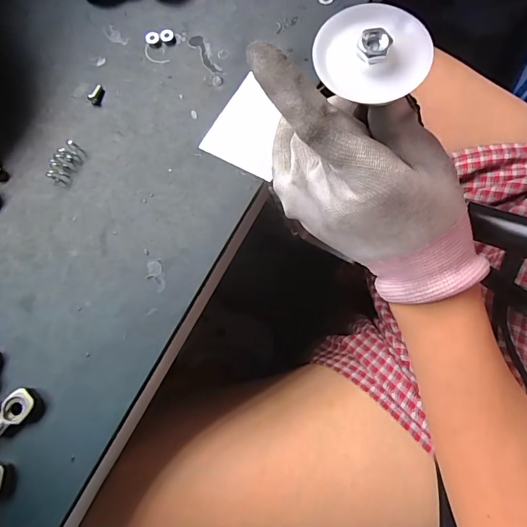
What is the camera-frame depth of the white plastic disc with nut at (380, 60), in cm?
17.3
